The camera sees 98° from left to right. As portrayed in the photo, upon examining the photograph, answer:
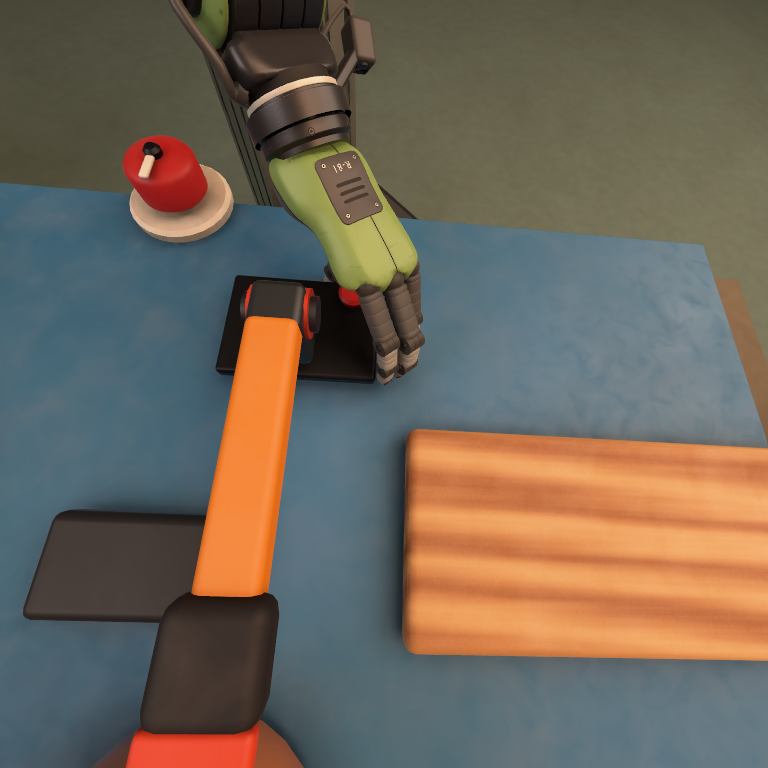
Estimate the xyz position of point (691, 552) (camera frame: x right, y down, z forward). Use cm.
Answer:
(24.2, 13.3, 26.0)

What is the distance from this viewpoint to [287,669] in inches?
9.50

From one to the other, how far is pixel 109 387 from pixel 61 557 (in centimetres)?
13.7

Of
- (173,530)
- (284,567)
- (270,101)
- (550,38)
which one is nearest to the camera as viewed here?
(270,101)

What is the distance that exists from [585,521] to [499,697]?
14.5 cm

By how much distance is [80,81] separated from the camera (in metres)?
1.455

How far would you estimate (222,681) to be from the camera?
0.462 ft

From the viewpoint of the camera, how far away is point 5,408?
0.285 metres

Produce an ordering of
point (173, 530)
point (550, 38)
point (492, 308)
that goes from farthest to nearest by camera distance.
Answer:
point (550, 38) → point (492, 308) → point (173, 530)

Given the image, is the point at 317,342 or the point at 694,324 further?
the point at 694,324

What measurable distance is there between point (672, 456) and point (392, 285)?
0.920 ft

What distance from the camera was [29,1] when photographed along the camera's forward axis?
1600mm

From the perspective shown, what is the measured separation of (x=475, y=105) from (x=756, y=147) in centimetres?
141.3

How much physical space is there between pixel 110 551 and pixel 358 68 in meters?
0.392

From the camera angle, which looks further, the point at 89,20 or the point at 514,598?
the point at 89,20

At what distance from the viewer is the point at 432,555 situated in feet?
0.808

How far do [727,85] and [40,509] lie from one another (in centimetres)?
312.1

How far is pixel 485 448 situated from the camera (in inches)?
10.82

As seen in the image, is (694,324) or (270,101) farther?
(694,324)

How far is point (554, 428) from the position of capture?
314 millimetres

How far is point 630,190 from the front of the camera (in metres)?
1.478

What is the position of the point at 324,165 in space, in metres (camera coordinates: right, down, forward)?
(-0.036, -0.133, 0.201)

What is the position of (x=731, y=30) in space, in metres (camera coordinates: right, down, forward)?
(2.060, -2.096, 1.958)
